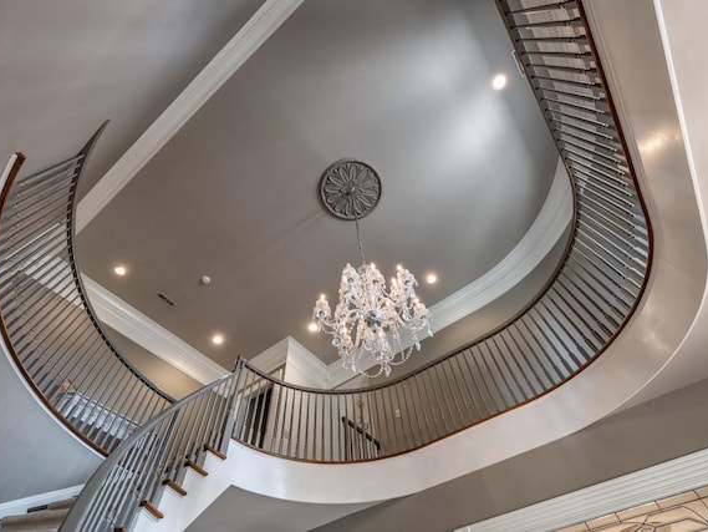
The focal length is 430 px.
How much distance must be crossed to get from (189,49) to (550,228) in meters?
5.20

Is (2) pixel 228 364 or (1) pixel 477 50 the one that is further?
(2) pixel 228 364

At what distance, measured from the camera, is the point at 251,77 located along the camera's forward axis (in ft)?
16.1

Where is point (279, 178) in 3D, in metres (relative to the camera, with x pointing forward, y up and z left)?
(5.76, 1.17, 1.01)

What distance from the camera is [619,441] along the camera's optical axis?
345cm

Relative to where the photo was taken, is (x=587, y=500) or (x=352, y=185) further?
(x=352, y=185)

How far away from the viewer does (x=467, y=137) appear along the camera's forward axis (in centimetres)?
559

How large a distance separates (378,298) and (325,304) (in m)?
0.65

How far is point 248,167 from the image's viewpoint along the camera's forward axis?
5611 millimetres

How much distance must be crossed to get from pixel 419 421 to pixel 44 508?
172 inches

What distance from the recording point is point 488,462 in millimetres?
3909

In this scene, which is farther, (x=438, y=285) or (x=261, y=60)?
(x=438, y=285)

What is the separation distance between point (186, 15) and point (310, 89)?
5.33 ft

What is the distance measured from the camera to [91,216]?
224 inches

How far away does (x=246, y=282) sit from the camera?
6.72 meters

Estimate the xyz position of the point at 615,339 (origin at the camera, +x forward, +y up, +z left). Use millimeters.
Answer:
(3435, -581, -2066)

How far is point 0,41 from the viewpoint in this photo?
2424mm

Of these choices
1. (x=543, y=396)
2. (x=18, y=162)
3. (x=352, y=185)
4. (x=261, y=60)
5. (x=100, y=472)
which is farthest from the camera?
(x=352, y=185)

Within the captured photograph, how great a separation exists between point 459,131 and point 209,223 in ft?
11.9

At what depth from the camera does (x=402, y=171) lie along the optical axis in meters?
5.85

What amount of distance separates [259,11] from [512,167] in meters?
3.70

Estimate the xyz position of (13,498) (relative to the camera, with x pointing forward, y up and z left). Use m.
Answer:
(3.84, -2.12, 3.10)

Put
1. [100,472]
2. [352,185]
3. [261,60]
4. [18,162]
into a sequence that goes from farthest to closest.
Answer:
[352,185], [261,60], [18,162], [100,472]
